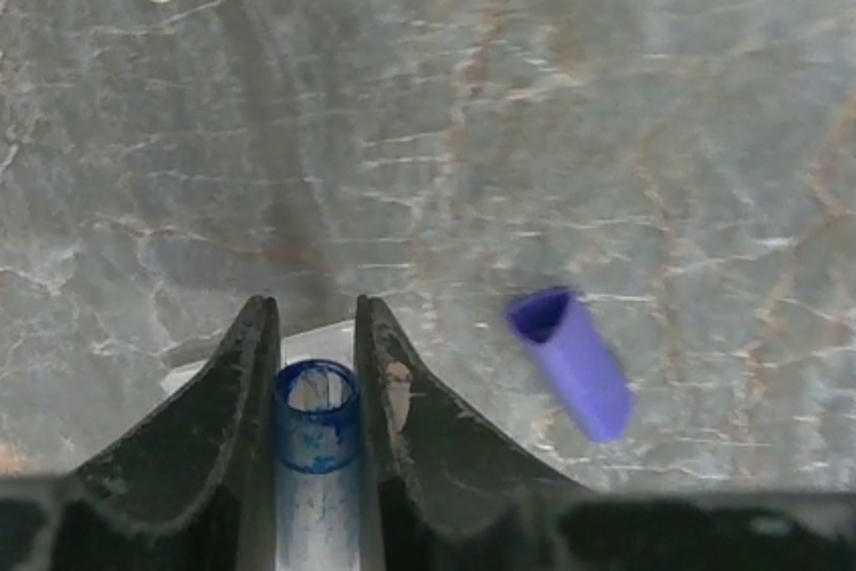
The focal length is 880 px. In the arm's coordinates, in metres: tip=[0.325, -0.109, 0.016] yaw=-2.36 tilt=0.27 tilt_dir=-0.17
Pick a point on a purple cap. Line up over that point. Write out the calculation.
Purple cap: at (564, 341)
Spot straight below the gripper: (325, 283)
Offset right in the picture ≈ 0.041 m
Offset up in the picture ≈ 0.000 m
Picture right, in the arm's axes = (cos(yaw), sin(yaw)) = (cos(-2.36), sin(-2.36)) = (-0.710, -0.704)
Picture up, in the arm's axes = (-sin(yaw), cos(yaw)) = (0.704, -0.710)
Move = offset right × picture right + offset up × picture up = 0.041 × (-0.710, -0.704) + 0.000 × (0.704, -0.710) = (-0.029, -0.029) m
Goal = tip + move = (0.325, -0.109) + (-0.029, -0.029) = (0.296, -0.138) m
Distance to move = √((-0.029)² + (-0.029)²) = 0.041 m
Lined up before the move (within 0.02 m)? 0.041 ≥ 0.02, so no
